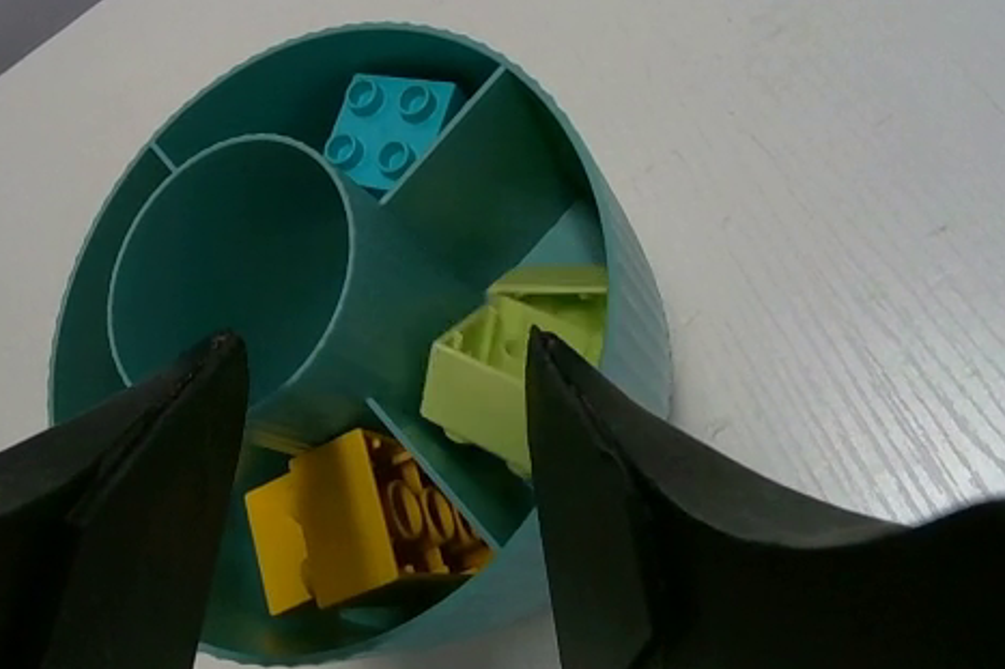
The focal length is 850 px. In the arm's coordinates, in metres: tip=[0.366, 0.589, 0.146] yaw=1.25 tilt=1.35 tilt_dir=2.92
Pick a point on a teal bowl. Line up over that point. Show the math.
Teal bowl: at (231, 224)
Going straight down, the gripper lands at: (463, 404)
Gap right in the image ≈ -0.049 m
Gap up in the image ≈ 0.042 m
Image right, in the arm's axes = (cos(yaw), sin(yaw)) = (cos(1.25), sin(1.25)) = (0.315, 0.949)
Image up, in the arm's axes = (-sin(yaw), cos(yaw)) = (-0.949, 0.315)
Move = gap right × image right + gap up × image up = -0.049 × (0.315, 0.949) + 0.042 × (-0.949, 0.315) = (-0.055, -0.033) m
New position = tip + move = (0.366, 0.589) + (-0.055, -0.033) = (0.311, 0.556) m
Distance to move = √((-0.055)² + (-0.033)²) = 0.064 m
Lined up to begin with (within 0.02 m)? 0.064 ≥ 0.02, so no
